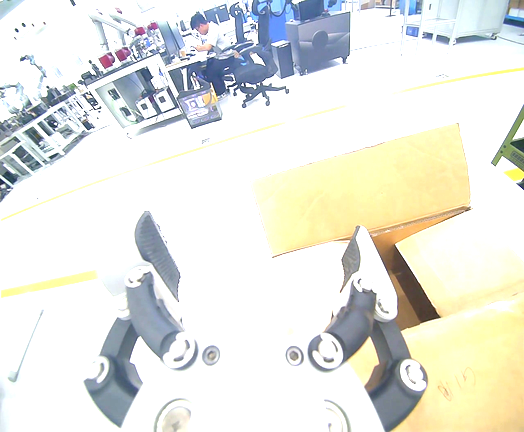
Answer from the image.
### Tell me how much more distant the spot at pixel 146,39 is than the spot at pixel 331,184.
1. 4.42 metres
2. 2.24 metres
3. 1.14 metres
2

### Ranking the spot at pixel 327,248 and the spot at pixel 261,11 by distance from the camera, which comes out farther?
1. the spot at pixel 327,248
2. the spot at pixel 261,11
2

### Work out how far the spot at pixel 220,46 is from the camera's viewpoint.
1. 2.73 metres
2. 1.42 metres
1

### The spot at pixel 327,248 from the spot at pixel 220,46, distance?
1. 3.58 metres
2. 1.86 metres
1

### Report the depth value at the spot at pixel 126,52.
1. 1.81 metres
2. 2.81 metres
2

